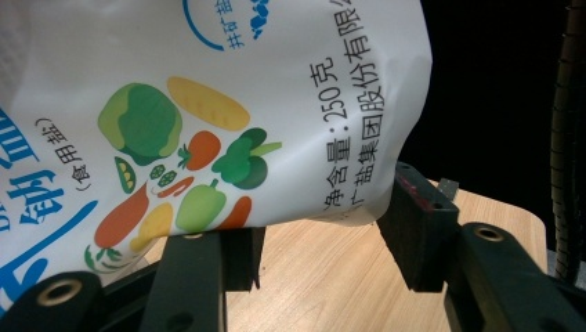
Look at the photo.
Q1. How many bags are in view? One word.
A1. One

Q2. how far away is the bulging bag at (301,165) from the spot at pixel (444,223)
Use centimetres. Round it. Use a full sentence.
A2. The 3D distance between the spot at pixel (444,223) and the bulging bag at (301,165) comes to 4 centimetres.

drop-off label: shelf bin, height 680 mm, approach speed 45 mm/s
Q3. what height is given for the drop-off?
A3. The drop-off height is 680 mm.

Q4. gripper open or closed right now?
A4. Open, jaws apart

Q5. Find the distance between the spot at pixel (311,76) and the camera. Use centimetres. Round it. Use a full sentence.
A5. The distance from the camera to the spot at pixel (311,76) comes out to 7 centimetres.

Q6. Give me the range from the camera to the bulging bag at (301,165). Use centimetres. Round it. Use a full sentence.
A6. The distance from the camera to the bulging bag at (301,165) comes out to 7 centimetres.

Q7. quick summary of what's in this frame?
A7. A white plastic bag printed with colourful vegetables and Chinese text sits in front of a black gripper, with a light wood surface below.

